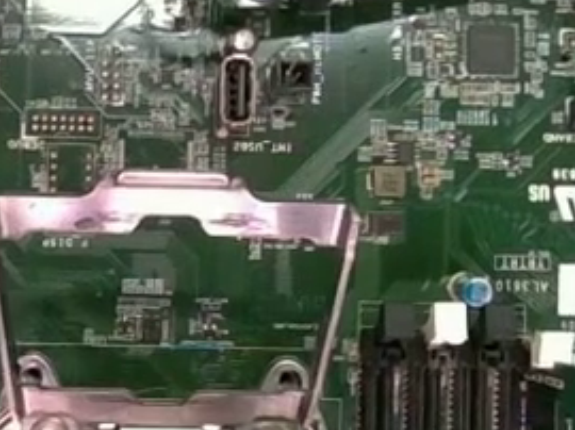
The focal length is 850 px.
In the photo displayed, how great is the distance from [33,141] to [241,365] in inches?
2.64

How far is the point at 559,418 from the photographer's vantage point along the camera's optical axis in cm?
17.2

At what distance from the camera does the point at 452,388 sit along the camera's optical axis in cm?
18.7

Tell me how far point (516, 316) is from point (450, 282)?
2.0 cm

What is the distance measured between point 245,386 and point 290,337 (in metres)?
0.015

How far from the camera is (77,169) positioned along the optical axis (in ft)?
0.595

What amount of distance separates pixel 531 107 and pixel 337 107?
4.4 centimetres

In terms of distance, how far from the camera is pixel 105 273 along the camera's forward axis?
181 millimetres

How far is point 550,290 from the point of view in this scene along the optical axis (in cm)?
19.8

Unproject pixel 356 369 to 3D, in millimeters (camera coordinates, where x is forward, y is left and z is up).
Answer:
(188, -15, -34)

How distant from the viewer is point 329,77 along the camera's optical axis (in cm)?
19.2

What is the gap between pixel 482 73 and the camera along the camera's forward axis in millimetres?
197

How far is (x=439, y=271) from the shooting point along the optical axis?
0.635ft

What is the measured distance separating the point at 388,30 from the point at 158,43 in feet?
0.168

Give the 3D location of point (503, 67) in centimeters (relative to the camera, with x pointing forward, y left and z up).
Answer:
(19.8, -4.7, 3.3)

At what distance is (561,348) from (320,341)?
4.8 cm

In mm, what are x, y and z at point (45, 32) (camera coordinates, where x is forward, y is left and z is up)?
(182, 53, 40)

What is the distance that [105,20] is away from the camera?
18.4 cm
